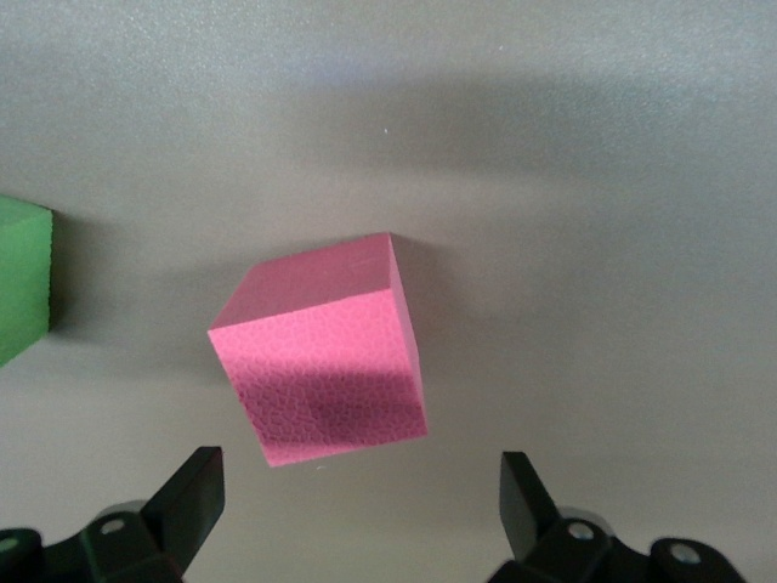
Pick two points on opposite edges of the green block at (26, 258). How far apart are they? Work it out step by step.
Real span ≈ 6.1 cm
Endpoints: (26, 202), (26, 349)
Apparent span = 349 − 202 = 147 px
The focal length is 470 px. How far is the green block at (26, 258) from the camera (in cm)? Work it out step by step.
Depth = focal length × real span / apparent span = 470 × 6.1 / 147 = 19.5 cm
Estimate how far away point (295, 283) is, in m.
0.169
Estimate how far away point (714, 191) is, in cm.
19.5
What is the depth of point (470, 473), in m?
0.257
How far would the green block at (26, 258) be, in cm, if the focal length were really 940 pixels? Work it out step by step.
Depth = focal length × real span / apparent span = 940 × 6.1 / 147 = 39.0 cm
